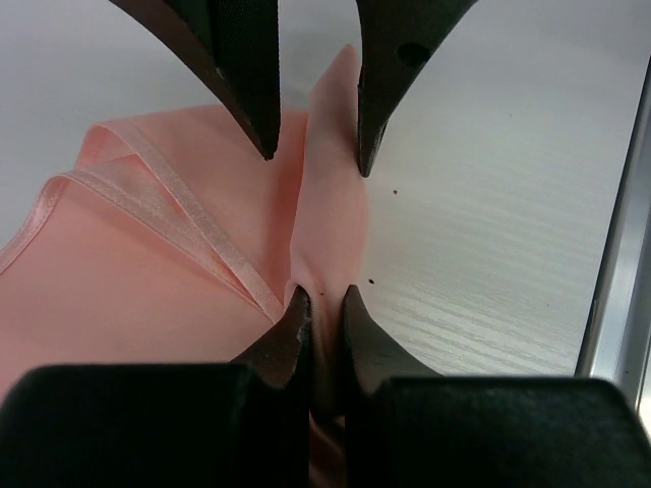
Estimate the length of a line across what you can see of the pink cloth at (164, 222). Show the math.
Physical span ~ 15.7 cm
Edges: (30, 217), (365, 230)
Span in the image = sqrt((365 - 30)**2 + (230 - 217)**2) = 335 px
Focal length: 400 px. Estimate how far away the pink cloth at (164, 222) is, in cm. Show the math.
Distance from the camera = focal length * physical span / span in the image = 400 * 15.7 / 335 = 18.7 cm
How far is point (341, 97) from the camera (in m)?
0.19
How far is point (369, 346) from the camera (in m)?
0.09
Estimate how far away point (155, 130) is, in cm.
20.6
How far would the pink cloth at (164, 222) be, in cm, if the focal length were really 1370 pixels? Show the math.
Distance from the camera = focal length * physical span / span in the image = 1370 * 15.7 / 335 = 64.2 cm
